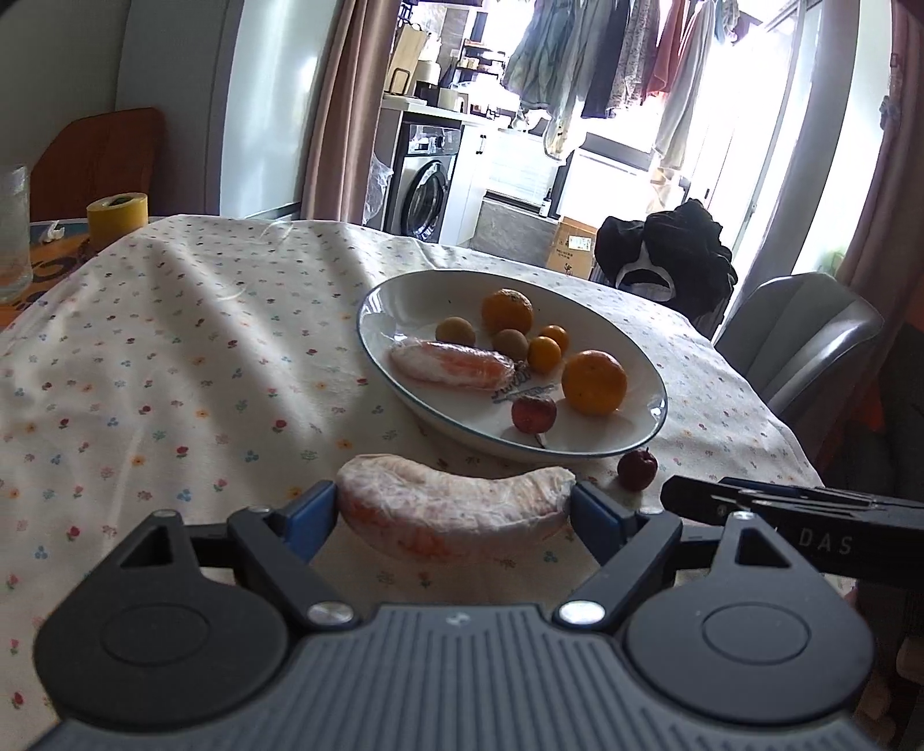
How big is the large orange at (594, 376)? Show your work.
Real size: about 4.1 cm
Edges: (594, 350), (594, 415)
Size in pixels = 415 - 350 = 65 px
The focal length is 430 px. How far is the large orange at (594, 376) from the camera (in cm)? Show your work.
Distance = focal length * real size / size in pixels = 430 * 4.1 / 65 = 27.1 cm
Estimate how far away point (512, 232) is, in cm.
266.5
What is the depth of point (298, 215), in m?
1.111
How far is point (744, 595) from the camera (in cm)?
5.4
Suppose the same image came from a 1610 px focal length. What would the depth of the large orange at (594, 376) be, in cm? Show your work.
Distance = focal length * real size / size in pixels = 1610 * 4.1 / 65 = 101.6 cm
